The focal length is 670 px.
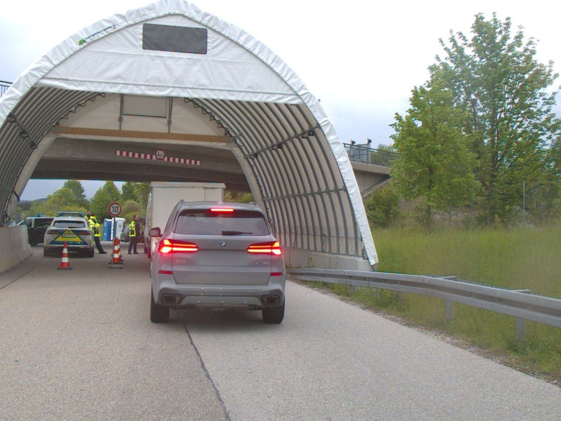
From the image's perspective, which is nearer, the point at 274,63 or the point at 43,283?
the point at 43,283

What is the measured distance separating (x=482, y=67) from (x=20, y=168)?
21.3 meters

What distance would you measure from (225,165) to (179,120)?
16.5 meters

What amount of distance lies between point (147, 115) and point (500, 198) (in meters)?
18.5

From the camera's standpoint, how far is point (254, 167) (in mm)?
26909

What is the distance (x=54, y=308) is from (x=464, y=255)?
8.42 metres

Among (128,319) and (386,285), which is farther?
(386,285)

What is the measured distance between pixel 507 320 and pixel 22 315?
23.7 feet

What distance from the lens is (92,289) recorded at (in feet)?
45.9

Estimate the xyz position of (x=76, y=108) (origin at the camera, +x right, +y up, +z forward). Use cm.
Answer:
(-780, 375, 2544)

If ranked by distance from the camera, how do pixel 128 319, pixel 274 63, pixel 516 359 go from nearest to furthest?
pixel 516 359
pixel 128 319
pixel 274 63

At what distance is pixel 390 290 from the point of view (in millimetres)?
12939

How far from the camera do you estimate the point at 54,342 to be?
8.05 meters

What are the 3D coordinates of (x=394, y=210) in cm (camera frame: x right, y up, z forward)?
(610, 2, 3646)

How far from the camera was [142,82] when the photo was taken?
53.7 ft

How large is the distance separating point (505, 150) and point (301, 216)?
49.2 feet

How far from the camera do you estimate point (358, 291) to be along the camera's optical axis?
1456 cm

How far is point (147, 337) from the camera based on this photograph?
27.9 ft

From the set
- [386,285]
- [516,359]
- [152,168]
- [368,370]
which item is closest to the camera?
[368,370]

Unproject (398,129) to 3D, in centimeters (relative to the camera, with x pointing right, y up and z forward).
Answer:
(501, 327, 2886)

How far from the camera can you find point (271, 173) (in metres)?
25.2

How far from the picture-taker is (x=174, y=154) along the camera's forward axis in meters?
40.1

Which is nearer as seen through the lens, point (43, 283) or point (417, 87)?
point (43, 283)
